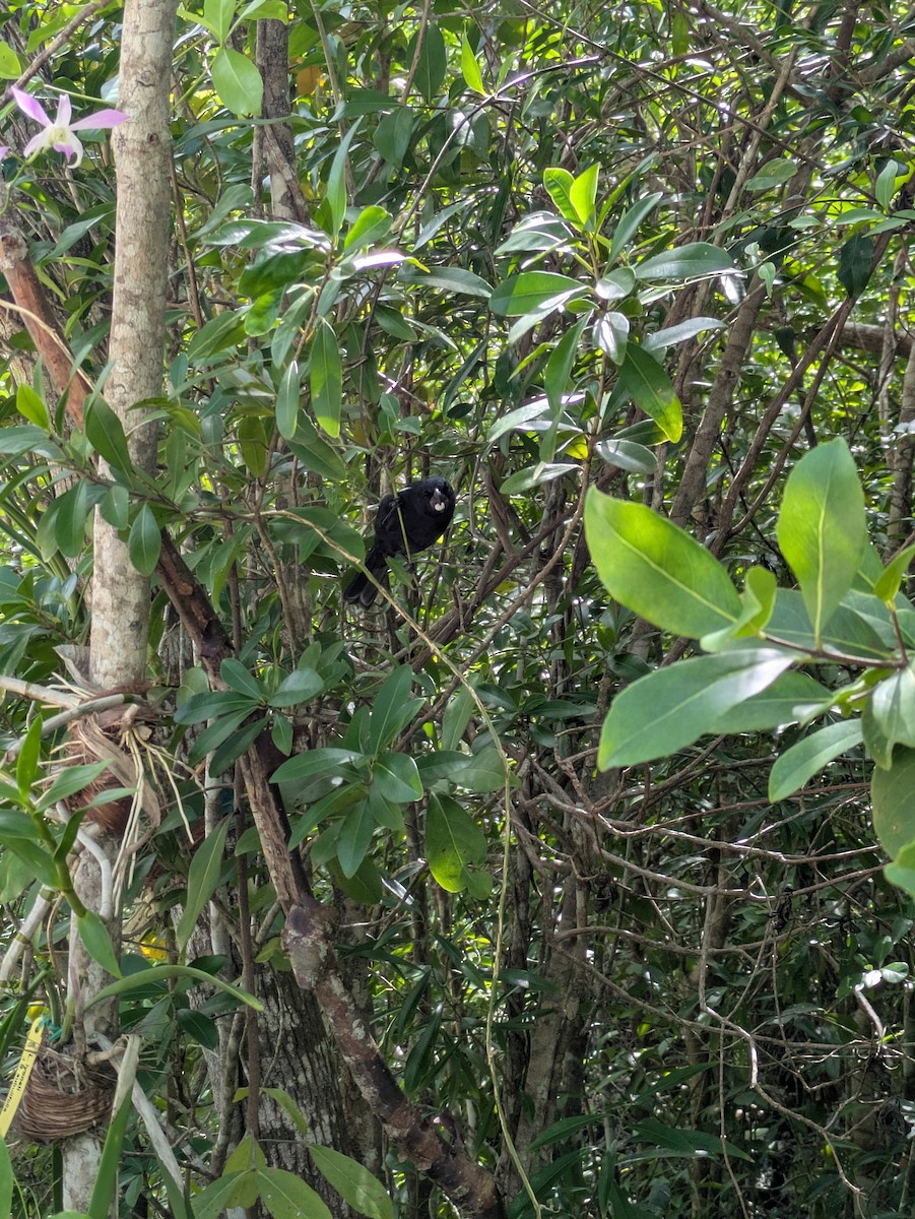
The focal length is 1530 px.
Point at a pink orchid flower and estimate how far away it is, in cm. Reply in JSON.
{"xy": [61, 126], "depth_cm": 130.2}
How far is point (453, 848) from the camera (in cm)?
141.8
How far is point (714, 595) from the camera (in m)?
0.82
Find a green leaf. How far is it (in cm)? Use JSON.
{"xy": [823, 526], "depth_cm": 81.1}
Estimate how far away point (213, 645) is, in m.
1.50
